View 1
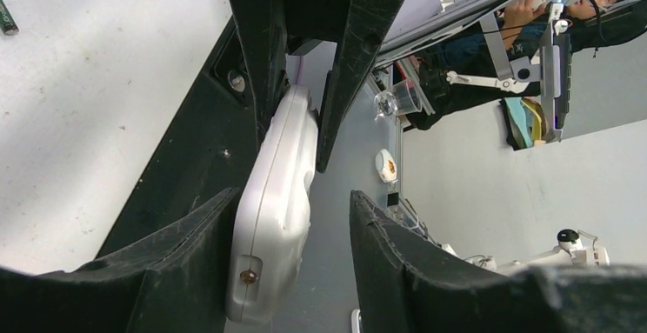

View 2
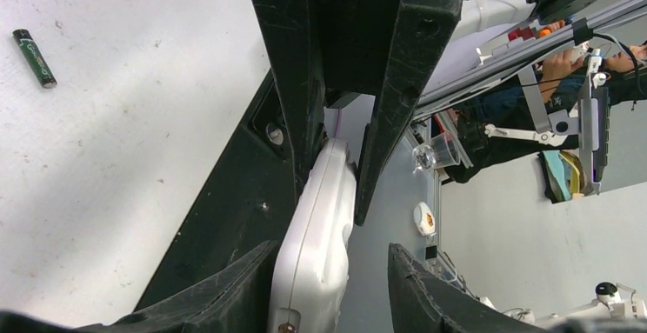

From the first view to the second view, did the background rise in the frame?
no

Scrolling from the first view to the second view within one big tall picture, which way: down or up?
up

